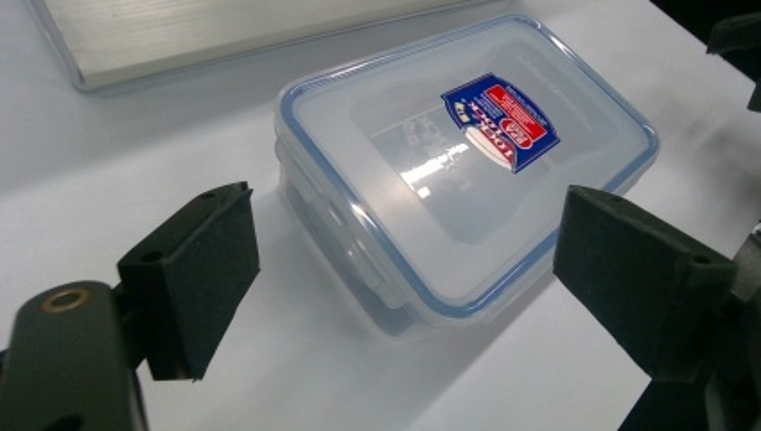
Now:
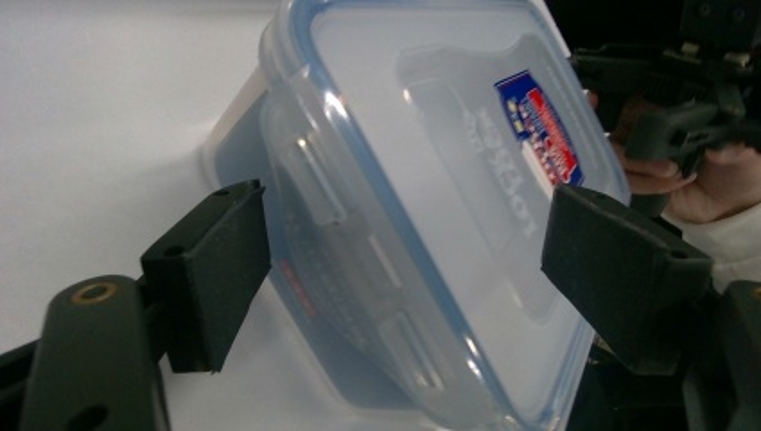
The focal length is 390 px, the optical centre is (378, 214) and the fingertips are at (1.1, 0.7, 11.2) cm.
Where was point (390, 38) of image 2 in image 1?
[349, 94]
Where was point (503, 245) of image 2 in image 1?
[437, 201]
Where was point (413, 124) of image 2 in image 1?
[364, 138]
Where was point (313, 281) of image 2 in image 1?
[322, 231]
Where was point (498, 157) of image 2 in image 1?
[435, 143]
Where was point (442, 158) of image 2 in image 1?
[382, 154]
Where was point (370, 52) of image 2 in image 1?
[334, 107]
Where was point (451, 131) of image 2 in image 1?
[392, 137]
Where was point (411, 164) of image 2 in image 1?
[361, 161]
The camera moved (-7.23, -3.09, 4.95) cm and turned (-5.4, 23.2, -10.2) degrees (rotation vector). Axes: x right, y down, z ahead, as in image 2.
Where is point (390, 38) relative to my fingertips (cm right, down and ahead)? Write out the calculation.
Match in image 1: (349, 94)
Lens distortion: small
With the camera's turn undone = (349, 94) rotated by (5.4, -23.2, 10.2) degrees = (202, 17)
Parallax in x = 202 - 390 = -188 px
Pixels from centre = 202 - 378 = -176 px
Depth = (focal length · move right - pixels from centre · move ahead) / parallax = (390 · (-7.23) - (-176) · 4.95) / (-188) = (-2819.7 - (-871.2)) / (-188) = -1948.5 / (-188) = 10.4 cm
Right of the camera = (x - centre x) · depth / focal length = (390 - 378) · 10.4 / 390 = 0.3 cm
Down from the camera = (y - centre y) · depth / focal length = (38 - 214) · 10.4 / 390 = -4.7 cm
Offset = (right, down, depth) - fingertips = (0.3, -4.7, 10.4) - (1.1, 0.7, 11.2) = (-0.8, -5.4, -0.8) cm
Between the fingers? no
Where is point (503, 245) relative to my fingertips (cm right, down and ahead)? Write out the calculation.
Match in image 1: (437, 201)
Lens distortion: small
With the camera's turn undone = (437, 201) rotated by (5.4, -23.2, 10.2) degrees = (282, 160)
Parallax in x = 282 - 503 = -221 px
Pixels from centre = 282 - 378 = -96 px
Depth = (focal length · move right - pixels from centre · move ahead) / parallax = (390 · (-7.23) - (-96) · 4.95) / (-221) = (-2819.7 - (-475.2)) / (-221) = -2344.5 / (-221) = 10.6 cm
Right of the camera = (x - centre x) · depth / focal length = (503 - 378) · 10.6 / 390 = 3.4 cm
Down from the camera = (y - centre y) · depth / focal length = (245 - 214) · 10.6 / 390 = 0.8 cm
Offset = (right, down, depth) - fingertips = (3.4, 0.8, 10.6) - (1.1, 0.7, 11.2) = (2.3, 0.1, -0.6) cm
Between the fingers? maybe
